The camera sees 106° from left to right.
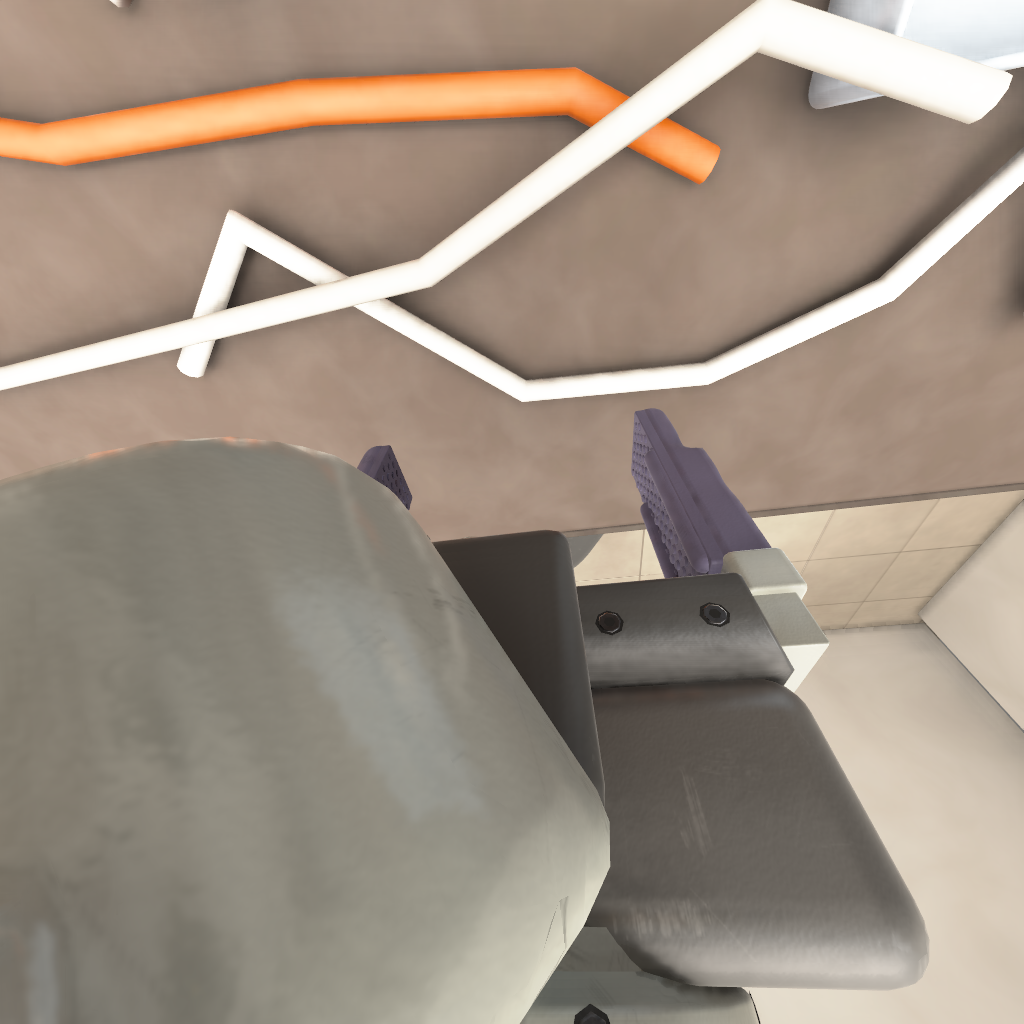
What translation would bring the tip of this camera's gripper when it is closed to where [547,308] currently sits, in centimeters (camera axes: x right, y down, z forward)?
(2.3, -11.5, 10.1)

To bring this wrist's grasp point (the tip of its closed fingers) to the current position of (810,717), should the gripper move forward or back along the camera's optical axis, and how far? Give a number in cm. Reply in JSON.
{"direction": "back", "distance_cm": 10.4}

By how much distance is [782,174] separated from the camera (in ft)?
0.694

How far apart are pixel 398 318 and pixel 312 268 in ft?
0.172

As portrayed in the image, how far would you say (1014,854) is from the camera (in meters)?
1.189

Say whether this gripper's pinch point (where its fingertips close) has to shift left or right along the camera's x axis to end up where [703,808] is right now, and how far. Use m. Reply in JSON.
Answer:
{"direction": "right", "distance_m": 0.023}

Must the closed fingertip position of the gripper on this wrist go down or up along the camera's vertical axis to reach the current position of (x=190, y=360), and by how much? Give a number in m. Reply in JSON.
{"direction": "up", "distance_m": 0.083}

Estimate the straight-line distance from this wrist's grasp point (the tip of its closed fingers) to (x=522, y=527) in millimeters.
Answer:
238

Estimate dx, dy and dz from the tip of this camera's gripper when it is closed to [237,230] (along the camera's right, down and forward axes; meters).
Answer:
(-0.151, -0.132, 0.052)

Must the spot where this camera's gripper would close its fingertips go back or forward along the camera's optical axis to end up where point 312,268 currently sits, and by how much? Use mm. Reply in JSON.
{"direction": "forward", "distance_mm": 67}

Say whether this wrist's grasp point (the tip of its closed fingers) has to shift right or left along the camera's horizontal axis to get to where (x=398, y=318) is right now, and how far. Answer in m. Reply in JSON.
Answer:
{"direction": "left", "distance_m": 0.073}

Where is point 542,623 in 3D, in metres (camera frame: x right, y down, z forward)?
(0.004, 0.013, 0.045)

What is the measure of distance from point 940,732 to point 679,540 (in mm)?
2225

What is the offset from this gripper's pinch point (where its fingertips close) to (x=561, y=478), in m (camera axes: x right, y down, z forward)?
(0.045, -0.008, 0.194)

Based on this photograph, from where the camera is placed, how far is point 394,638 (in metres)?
0.022

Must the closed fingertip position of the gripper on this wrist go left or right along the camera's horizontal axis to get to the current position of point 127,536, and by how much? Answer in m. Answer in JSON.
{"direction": "left", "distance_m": 0.020}

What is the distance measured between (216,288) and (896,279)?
40.4 cm

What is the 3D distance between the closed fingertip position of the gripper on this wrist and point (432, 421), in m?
0.178

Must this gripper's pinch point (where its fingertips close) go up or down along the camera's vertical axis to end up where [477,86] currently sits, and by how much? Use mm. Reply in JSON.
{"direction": "up", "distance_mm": 179}

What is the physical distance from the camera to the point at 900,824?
1278 mm
